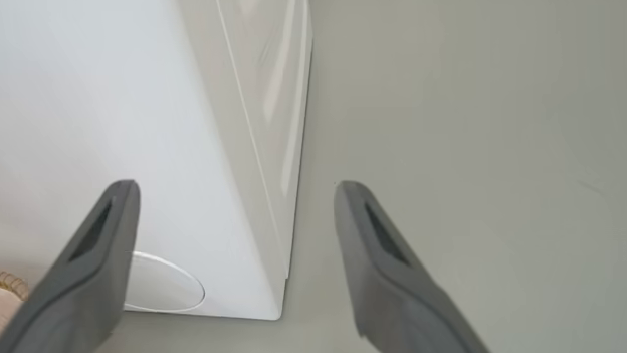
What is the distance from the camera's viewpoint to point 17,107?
0.23 meters

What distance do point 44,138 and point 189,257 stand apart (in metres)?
0.13

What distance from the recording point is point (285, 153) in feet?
1.42

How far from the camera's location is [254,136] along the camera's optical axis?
0.32 m

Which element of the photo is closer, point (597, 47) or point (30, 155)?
point (30, 155)

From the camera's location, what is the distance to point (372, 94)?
60.5 cm

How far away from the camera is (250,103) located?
305mm

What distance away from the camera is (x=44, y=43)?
0.658 feet

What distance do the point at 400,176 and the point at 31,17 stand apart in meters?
0.39

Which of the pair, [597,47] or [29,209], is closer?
[29,209]

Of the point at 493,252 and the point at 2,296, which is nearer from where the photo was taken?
the point at 2,296

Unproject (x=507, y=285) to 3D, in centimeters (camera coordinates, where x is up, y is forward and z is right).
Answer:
(-8.4, 44.0, 15.0)

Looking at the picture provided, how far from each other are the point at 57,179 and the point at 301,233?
25.5 centimetres

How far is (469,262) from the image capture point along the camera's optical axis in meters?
0.46

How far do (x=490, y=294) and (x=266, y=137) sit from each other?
0.731ft

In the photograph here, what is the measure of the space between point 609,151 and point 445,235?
17.8 centimetres

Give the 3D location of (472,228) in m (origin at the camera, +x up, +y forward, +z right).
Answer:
(-0.044, 0.475, 0.135)

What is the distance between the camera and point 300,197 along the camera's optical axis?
51.5cm

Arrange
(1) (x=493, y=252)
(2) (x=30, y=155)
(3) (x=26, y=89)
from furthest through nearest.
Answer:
(1) (x=493, y=252), (2) (x=30, y=155), (3) (x=26, y=89)

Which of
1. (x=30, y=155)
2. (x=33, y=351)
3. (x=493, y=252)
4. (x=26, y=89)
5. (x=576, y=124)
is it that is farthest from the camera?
(x=576, y=124)

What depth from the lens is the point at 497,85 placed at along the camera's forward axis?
0.58 m

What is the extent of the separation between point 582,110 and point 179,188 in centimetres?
44.2

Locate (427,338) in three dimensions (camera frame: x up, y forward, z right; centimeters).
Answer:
(-2.2, 7.5, 1.5)
